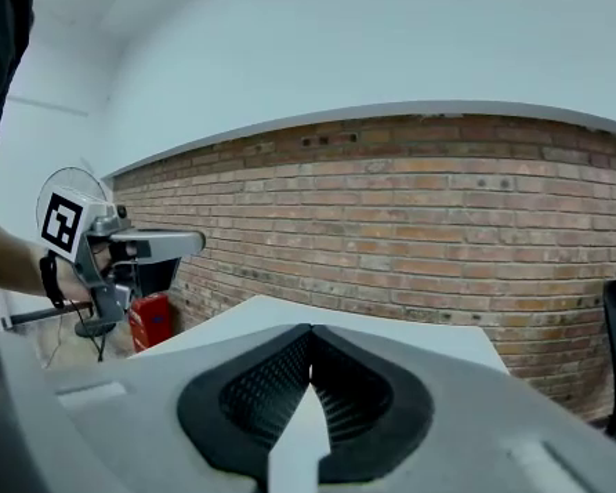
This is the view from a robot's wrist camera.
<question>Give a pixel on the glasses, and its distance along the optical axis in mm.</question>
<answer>I don't see any glasses in this image.</answer>
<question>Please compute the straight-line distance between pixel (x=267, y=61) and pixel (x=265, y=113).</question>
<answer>272 millimeters.</answer>
